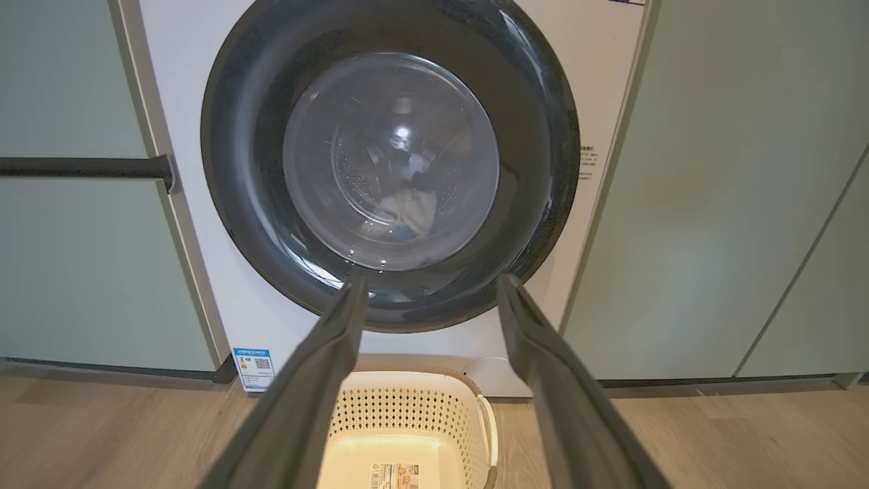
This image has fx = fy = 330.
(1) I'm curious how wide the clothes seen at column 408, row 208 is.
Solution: 8.7cm
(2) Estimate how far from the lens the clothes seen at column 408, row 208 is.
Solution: 49.8cm
